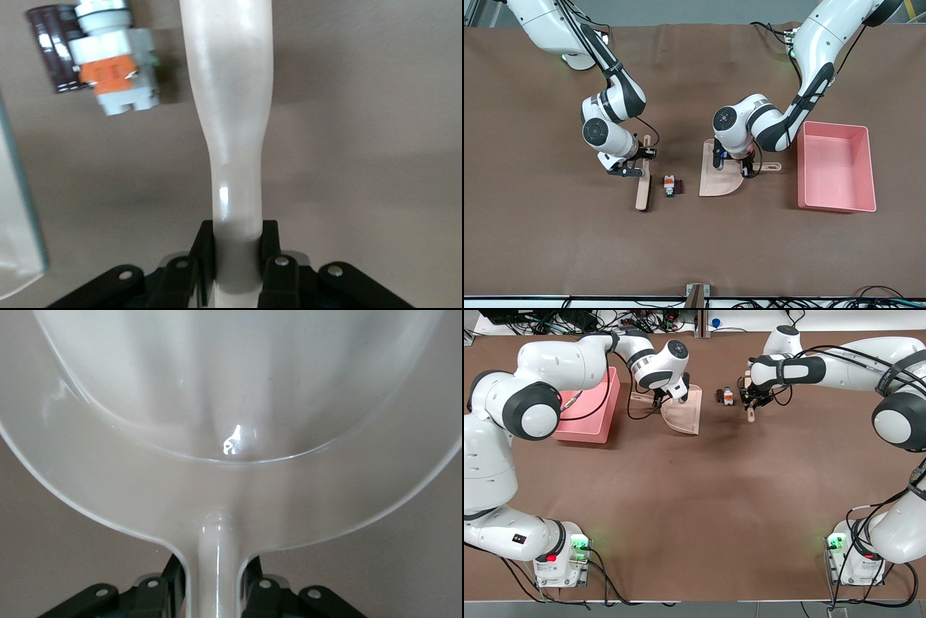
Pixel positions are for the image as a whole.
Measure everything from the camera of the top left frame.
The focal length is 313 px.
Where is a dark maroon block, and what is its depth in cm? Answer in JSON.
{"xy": [52, 48], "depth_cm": 19.0}
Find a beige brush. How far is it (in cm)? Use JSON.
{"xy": [230, 50], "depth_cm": 12.9}
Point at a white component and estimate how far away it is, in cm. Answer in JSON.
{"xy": [109, 58], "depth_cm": 18.2}
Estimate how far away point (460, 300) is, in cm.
22.1
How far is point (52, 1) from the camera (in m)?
0.206
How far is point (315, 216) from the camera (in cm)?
22.0
